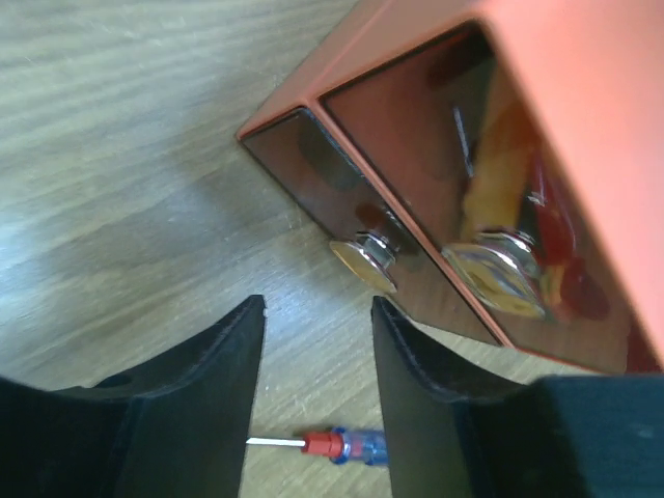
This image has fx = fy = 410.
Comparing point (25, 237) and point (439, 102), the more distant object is point (25, 237).
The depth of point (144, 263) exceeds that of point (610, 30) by 2.9 inches.
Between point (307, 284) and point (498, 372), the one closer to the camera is point (307, 284).
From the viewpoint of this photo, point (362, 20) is 6.9 inches away.
